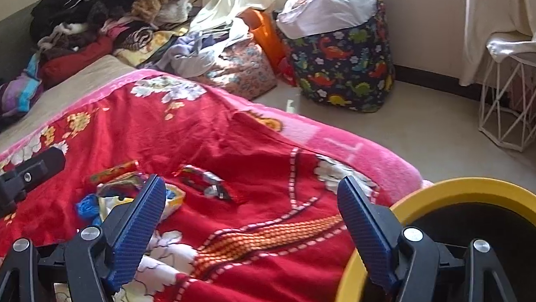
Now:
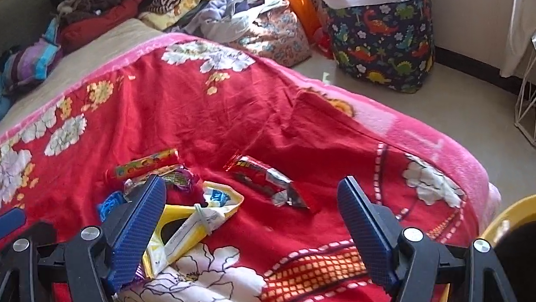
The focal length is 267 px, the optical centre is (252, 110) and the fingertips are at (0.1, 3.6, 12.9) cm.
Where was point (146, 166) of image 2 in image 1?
[114, 173]
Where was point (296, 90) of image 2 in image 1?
[233, 112]
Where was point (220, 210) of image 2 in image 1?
[167, 203]
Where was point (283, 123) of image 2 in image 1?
[220, 138]
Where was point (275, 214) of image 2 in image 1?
[209, 205]
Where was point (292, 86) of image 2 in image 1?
[232, 109]
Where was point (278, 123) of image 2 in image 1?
[216, 138]
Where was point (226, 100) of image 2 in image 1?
[179, 123]
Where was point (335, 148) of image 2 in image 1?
[258, 153]
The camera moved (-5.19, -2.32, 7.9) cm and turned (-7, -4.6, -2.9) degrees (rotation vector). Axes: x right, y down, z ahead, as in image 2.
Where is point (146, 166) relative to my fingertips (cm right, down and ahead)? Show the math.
In image 1: (114, 173)
Lens distortion: too large to triangulate
Depth ~ 26.5 cm
Right of the camera ~ -11.3 cm
Down from the camera ~ 5.9 cm
From the fingertips = (right, down, depth) - fingertips = (-11.3, 5.9, 26.5) - (0.1, 3.6, 12.9) = (-11.4, 2.3, 13.6) cm
Would the fingertips close on that exact spot? no
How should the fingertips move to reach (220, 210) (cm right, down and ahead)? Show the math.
In image 1: (167, 203)
Lens distortion: small
Corrected for the turn = (167, 203) rotated by (7, 4.6, 2.9) degrees = (189, 163)
Disparity in y = 163 - 210 = -47 px
Pixels from centre = 163 - 110 = 53 px
Depth = (focal length * move down - pixels from centre * move ahead) / disparity = (267 * (-2.32) - 53 * 7.9) / (-47) = (-619.44 - 418.7) / (-47) = -1038.14 / (-47) = 22.1 cm
Right of the camera ~ -2.8 cm
Down from the camera ~ 8.7 cm
From the fingertips = (right, down, depth) - fingertips = (-2.8, 8.7, 22.1) - (0.1, 3.6, 12.9) = (-2.9, 5.1, 9.2) cm
Would the fingertips close on that exact spot? no
